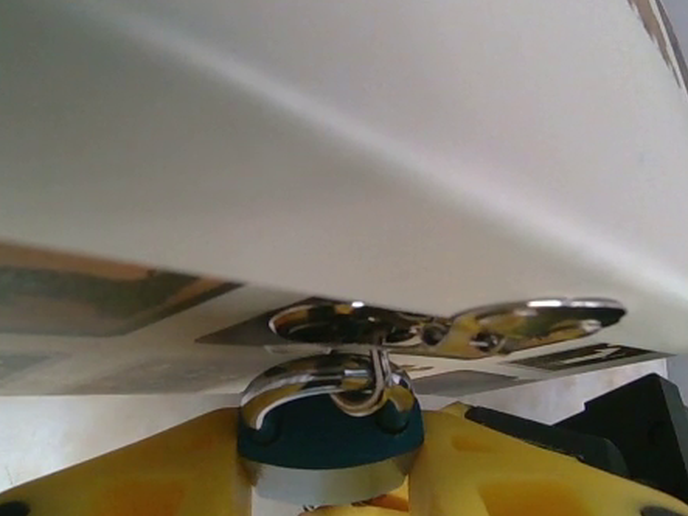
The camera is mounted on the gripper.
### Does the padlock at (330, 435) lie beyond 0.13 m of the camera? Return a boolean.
false

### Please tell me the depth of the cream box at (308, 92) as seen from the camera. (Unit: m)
0.037 m

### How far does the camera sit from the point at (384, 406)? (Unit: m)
0.082 m

